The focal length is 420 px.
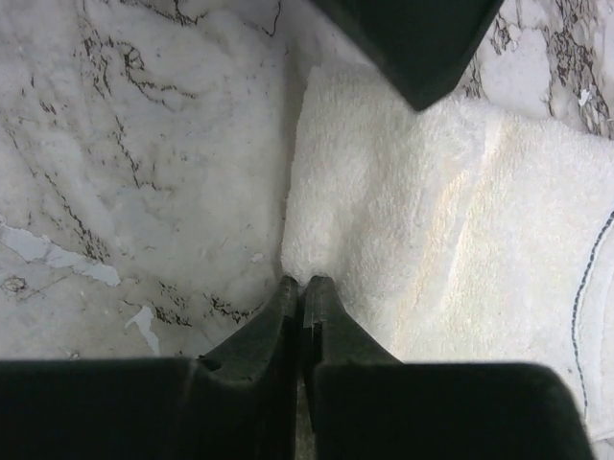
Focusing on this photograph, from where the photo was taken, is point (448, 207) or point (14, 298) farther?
point (448, 207)

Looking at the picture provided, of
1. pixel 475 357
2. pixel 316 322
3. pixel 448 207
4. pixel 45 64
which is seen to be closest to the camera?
pixel 316 322

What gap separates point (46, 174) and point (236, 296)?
0.07 meters

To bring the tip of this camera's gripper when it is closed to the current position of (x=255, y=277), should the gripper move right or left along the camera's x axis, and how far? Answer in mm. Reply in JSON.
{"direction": "left", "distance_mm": 19}

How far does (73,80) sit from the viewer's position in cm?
13.0

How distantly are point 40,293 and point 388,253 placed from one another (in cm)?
11.2

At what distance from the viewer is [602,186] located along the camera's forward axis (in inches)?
6.96

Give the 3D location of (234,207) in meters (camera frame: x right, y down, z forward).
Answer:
(-0.025, -0.008, 0.149)

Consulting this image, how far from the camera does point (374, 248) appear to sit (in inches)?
5.66

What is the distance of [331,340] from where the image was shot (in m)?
0.09

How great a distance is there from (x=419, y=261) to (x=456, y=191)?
2.9 centimetres

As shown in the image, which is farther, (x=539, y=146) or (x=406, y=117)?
(x=539, y=146)

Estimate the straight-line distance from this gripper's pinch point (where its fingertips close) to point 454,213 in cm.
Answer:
6.1

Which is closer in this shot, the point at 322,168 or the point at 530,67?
the point at 322,168

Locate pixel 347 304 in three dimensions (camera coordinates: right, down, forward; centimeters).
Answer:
(1.5, 2.6, 14.6)

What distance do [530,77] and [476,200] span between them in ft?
0.24

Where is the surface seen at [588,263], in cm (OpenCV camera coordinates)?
(13.2, 1.5, 18.7)

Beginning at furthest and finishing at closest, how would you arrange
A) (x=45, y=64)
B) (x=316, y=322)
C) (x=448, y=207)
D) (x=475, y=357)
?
(x=475, y=357) → (x=448, y=207) → (x=45, y=64) → (x=316, y=322)

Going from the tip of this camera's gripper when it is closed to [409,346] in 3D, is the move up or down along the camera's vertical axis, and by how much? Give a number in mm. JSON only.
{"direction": "down", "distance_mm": 27}

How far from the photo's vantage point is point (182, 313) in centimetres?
14.6

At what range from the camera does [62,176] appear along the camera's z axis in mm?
131

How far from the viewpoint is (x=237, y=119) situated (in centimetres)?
14.6

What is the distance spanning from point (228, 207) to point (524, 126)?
0.398 feet

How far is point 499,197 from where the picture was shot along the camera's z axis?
0.539 ft

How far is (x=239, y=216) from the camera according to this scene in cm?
15.0

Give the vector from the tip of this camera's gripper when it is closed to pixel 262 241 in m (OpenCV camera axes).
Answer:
(-0.016, -0.015, 0.004)

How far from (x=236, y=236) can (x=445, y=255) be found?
0.08 metres
